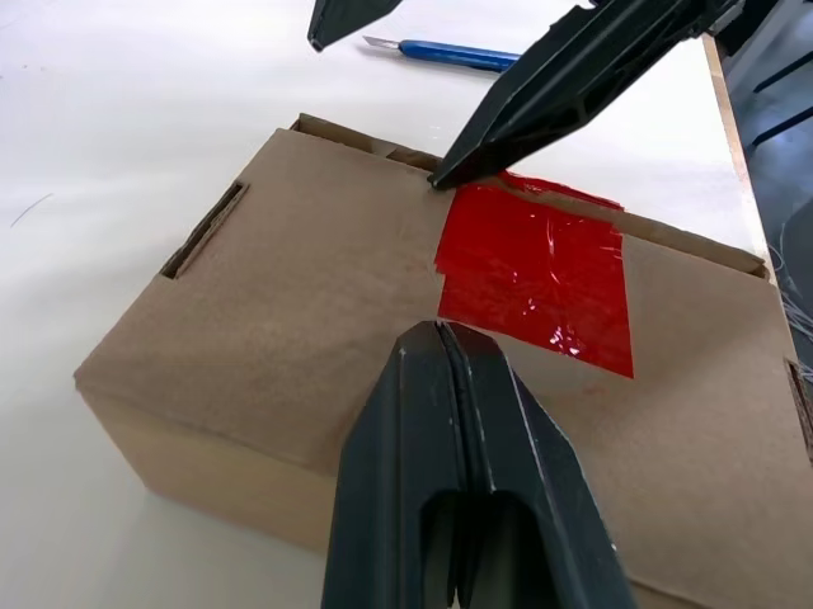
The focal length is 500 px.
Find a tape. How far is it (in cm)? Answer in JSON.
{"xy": [534, 273], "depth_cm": 12.1}
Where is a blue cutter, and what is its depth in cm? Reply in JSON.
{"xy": [445, 52], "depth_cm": 28.8}
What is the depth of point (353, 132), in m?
0.146
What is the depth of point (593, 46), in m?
0.115
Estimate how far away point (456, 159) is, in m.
0.128
